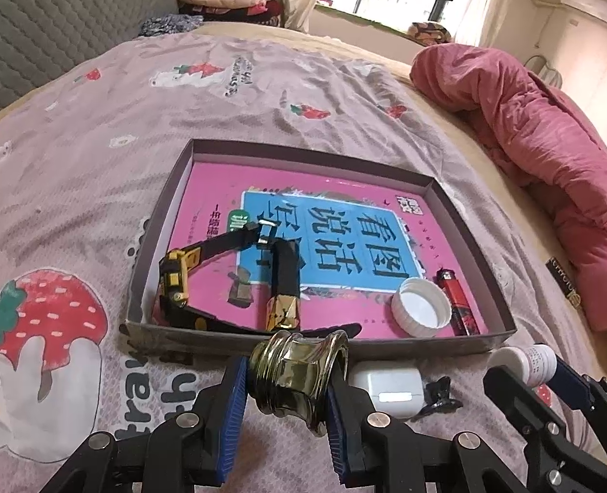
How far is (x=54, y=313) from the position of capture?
0.15m

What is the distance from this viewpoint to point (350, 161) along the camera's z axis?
1.075 feet

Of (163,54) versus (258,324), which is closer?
(258,324)

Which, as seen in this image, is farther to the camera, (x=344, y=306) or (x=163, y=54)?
(x=163, y=54)

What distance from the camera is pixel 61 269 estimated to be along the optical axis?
17.3 cm

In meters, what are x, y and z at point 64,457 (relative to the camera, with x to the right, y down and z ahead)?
(-0.134, 0.113, 0.094)

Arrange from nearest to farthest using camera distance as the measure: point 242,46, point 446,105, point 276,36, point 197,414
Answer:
point 197,414
point 242,46
point 446,105
point 276,36

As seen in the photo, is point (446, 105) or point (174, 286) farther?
point (446, 105)

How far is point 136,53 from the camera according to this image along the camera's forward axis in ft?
1.72

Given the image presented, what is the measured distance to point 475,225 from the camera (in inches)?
15.15

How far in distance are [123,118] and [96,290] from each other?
0.923 ft

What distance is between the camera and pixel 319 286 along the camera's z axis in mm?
223

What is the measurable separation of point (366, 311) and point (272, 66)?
59.6cm

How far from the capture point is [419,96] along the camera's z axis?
0.86m

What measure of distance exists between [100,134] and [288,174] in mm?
244

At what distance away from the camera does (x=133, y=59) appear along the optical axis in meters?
0.50

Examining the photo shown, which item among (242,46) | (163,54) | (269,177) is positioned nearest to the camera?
(269,177)

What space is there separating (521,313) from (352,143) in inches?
12.89

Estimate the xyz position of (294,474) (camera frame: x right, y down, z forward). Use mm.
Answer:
(-4, 128, 133)

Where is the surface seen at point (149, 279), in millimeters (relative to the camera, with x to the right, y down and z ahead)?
(-102, 20, 180)

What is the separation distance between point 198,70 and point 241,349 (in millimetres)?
567

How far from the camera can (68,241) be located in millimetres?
191

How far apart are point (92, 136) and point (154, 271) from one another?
0.24 meters
